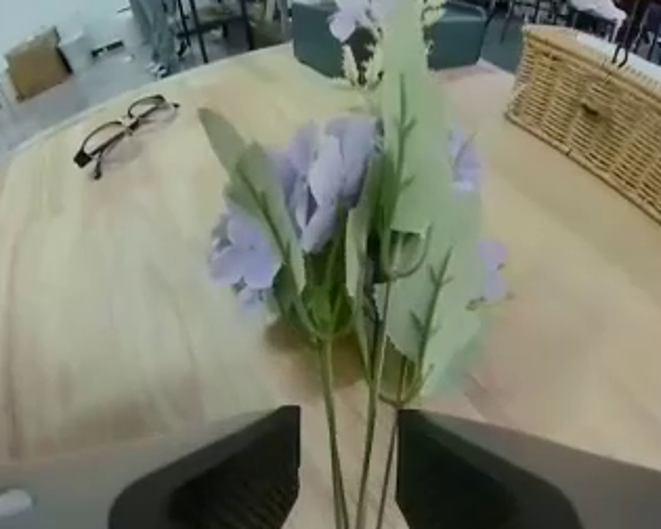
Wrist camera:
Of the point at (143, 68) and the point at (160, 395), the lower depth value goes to the point at (160, 395).
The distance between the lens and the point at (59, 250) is 21.4cm.
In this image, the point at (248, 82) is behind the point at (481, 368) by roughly 22.9cm.
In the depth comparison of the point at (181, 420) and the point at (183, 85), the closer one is the point at (181, 420).
